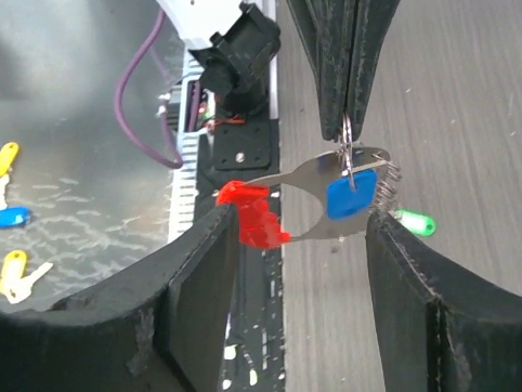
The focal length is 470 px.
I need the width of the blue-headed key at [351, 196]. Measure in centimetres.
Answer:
I'd estimate 2.2 cm.
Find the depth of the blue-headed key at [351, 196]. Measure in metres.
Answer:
The depth is 0.193 m.
